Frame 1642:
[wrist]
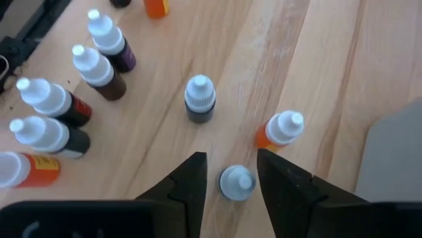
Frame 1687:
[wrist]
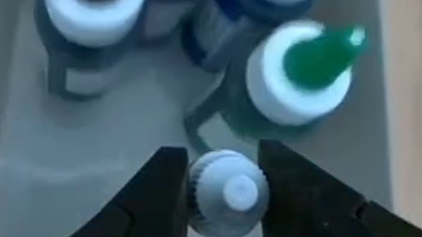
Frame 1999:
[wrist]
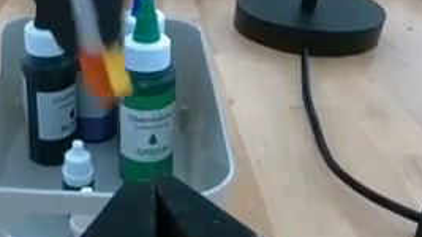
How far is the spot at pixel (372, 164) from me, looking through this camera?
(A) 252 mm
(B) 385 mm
B
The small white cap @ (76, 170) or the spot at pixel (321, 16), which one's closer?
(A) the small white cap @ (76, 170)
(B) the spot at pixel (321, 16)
A
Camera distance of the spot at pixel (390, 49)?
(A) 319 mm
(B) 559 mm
B
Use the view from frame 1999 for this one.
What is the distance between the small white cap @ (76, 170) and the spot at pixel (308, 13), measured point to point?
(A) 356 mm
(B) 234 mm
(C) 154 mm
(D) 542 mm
A
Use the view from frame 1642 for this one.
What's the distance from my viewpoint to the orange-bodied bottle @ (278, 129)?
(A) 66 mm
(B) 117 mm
B
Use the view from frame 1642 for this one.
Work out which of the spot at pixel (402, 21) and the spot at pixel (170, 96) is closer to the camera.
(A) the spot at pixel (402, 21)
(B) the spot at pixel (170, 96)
B
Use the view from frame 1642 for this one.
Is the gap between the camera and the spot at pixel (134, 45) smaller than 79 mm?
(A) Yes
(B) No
B
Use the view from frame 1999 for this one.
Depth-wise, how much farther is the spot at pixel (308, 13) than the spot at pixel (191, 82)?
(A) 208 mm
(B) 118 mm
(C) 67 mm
A
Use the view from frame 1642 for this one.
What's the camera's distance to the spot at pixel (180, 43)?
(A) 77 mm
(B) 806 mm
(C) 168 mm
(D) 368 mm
C
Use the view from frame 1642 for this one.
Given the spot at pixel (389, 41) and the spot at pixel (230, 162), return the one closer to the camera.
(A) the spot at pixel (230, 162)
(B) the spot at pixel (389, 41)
A
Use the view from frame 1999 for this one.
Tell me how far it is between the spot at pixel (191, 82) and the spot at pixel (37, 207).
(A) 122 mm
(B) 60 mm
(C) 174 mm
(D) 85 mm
C
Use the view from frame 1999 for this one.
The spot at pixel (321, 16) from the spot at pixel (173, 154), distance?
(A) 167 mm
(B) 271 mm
B
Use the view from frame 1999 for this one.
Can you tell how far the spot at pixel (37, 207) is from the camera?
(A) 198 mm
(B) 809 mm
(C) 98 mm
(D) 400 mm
A
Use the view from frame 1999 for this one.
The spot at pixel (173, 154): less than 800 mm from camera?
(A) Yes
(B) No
A
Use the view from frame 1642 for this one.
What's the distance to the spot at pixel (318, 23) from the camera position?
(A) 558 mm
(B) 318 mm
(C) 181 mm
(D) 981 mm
C
